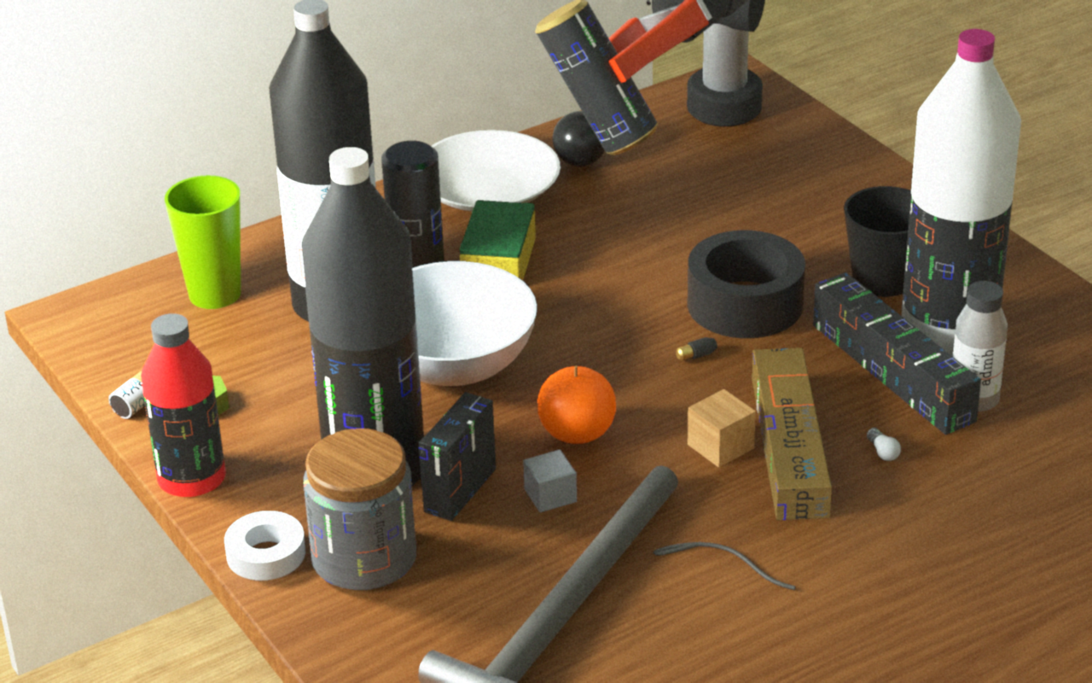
Tell me if the cup seen at (879, 237) is nearer to the camera than 3 m. (yes/no)

yes

What's nearer the camera in this picture, pixel (401, 121) or pixel (708, 392)?

pixel (708, 392)

Work out how far the bowl seen at (469, 321) is from the camera's viewpoint.

2.17 m

What distance separates the jar seen at (359, 509) from the camera?

1.84 m

